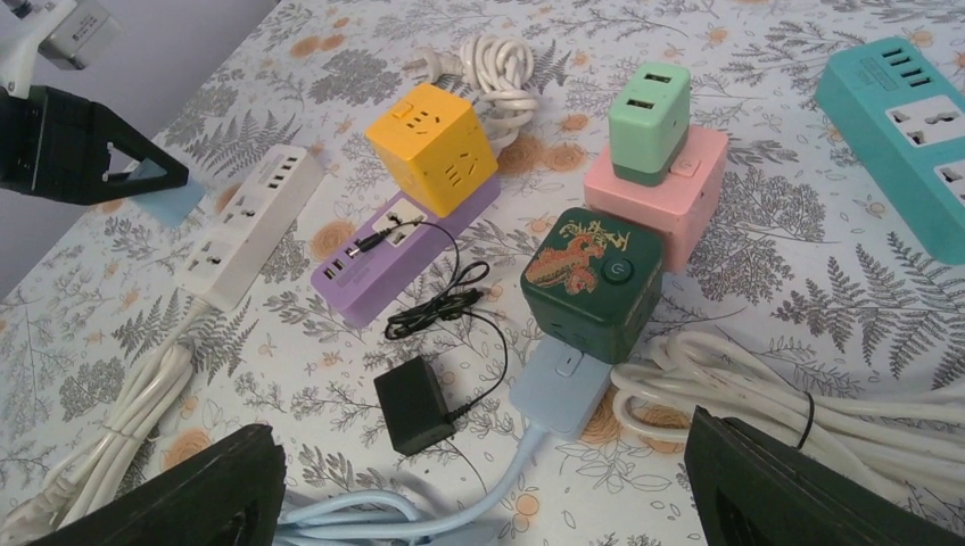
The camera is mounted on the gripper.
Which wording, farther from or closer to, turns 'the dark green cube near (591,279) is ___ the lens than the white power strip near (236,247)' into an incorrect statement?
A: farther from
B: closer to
A
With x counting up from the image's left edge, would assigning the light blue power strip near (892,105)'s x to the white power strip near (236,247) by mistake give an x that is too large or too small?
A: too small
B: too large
B
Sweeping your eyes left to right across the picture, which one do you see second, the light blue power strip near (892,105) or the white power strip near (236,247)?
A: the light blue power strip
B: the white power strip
A
